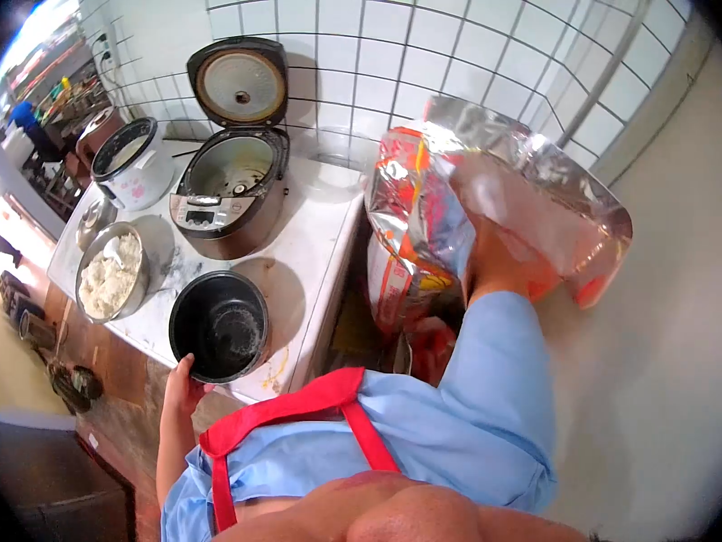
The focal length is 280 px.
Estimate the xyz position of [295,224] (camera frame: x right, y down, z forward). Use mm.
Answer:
(-158, -111, 648)

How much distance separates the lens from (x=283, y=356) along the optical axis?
53.1 cm

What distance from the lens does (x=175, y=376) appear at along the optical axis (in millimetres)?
366

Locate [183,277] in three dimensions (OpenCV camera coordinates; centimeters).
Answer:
(-42.3, 1.2, 56.4)

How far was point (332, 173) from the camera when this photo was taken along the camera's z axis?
712mm

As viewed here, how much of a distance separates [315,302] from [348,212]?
0.798ft

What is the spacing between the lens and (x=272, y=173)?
1.738 ft

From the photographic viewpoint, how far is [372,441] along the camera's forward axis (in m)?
0.19

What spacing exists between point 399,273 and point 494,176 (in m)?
0.34

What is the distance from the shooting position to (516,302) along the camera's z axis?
0.26 metres

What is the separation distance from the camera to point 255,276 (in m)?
0.59

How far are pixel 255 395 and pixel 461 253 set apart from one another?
477 millimetres

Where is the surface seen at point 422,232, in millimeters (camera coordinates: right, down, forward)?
(67, -42, 300)

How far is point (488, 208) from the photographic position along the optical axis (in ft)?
1.77

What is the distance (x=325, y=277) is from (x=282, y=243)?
130 millimetres

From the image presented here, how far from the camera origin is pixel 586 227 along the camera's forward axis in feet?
0.99
